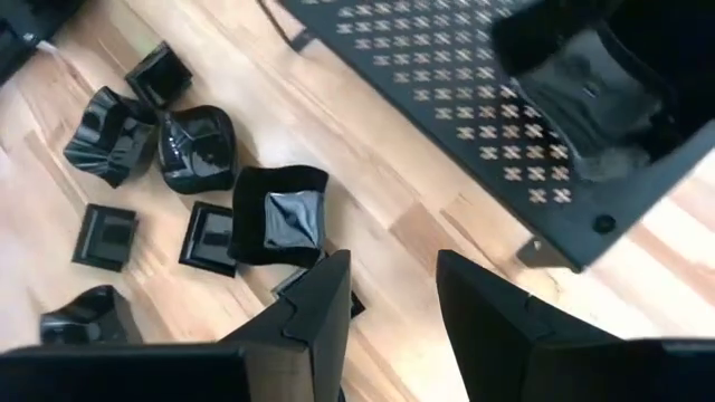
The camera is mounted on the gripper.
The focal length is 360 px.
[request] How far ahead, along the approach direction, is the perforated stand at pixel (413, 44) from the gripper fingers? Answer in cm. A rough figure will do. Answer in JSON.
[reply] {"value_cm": 12}
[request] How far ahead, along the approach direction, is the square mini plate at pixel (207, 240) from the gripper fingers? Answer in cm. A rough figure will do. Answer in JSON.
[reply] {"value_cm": 22}
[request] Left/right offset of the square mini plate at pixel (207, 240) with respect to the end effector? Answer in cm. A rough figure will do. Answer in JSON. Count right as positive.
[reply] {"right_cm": -16}
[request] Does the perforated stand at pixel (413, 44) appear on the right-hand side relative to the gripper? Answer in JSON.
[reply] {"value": true}
